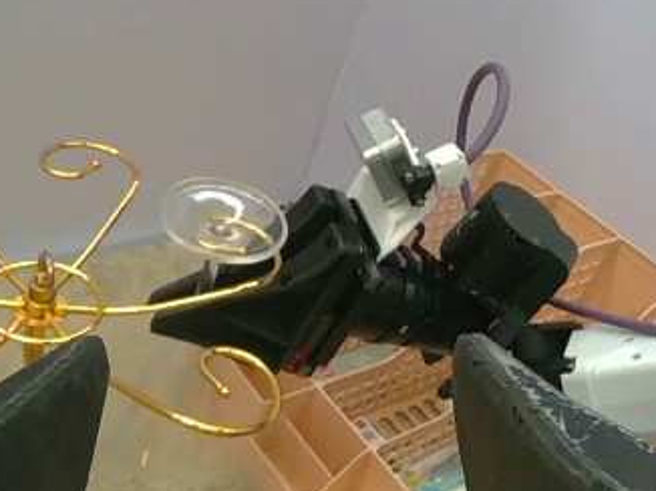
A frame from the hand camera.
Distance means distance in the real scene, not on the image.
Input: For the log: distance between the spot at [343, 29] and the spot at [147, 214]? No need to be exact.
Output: ~35 centimeters.
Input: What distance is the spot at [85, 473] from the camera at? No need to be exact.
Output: ~14 centimeters.
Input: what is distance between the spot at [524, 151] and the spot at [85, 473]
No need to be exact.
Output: ~83 centimeters.
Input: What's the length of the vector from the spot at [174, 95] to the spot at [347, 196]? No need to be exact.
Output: ~49 centimeters.
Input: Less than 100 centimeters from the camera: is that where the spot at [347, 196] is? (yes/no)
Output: Yes.
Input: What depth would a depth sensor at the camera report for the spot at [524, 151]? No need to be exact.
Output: ~91 centimeters.
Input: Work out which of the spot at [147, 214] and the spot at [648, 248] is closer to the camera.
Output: The spot at [648, 248].
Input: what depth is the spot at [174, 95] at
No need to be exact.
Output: ~90 centimeters.
